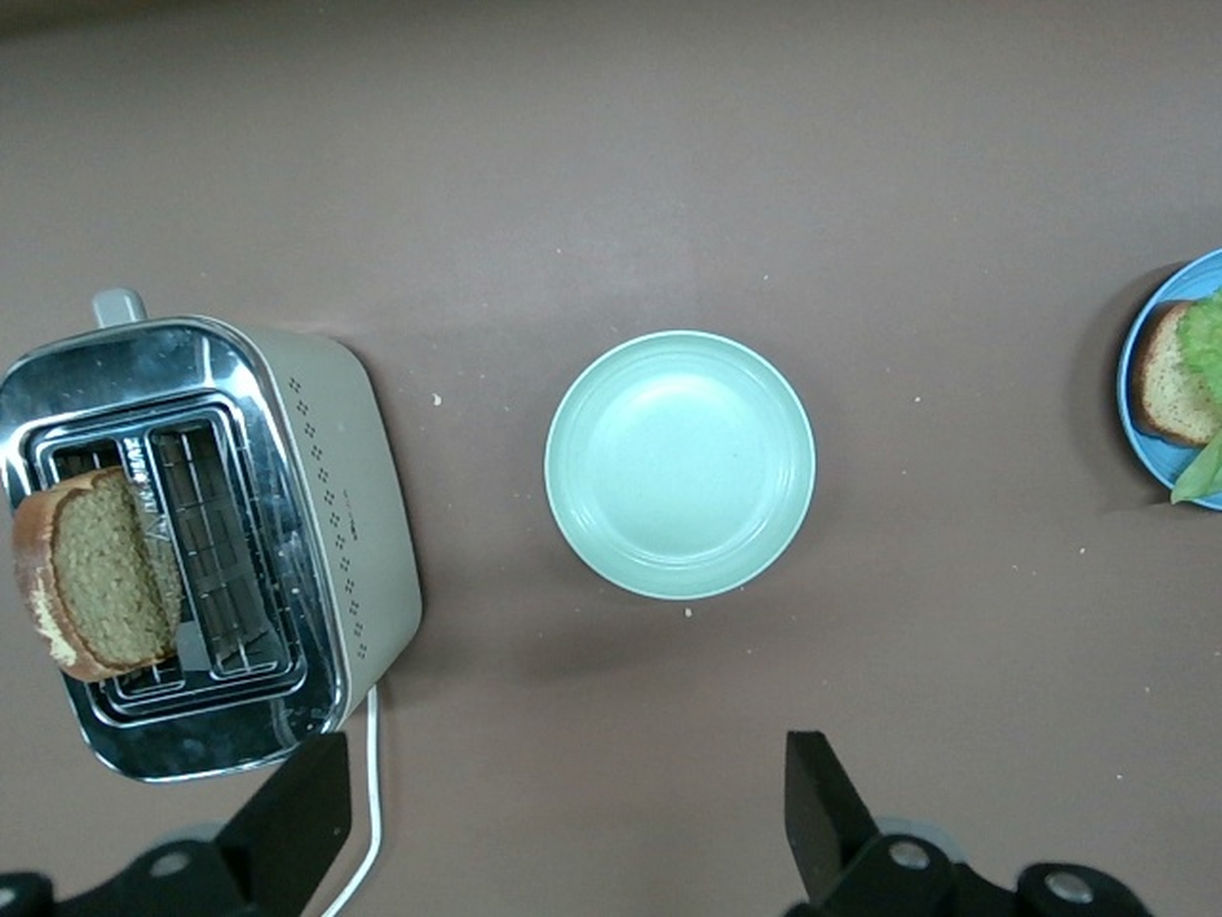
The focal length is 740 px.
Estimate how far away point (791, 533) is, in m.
0.549
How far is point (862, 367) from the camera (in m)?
0.559
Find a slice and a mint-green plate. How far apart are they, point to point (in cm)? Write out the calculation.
Slice: at (104, 610), depth ≈ 36.7 cm
Mint-green plate: at (680, 440), depth ≈ 55.8 cm
Difference in the image plane ≈ 31.8 cm
Depth difference = 55.8 - 36.7 = 19.1 cm
Distance = √(difference in the image plane² + depth difference²) = √(31.8² + 19.1²) = 37.1 cm
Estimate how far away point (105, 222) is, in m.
0.546
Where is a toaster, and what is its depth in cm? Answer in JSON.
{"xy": [243, 434], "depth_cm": 38.1}
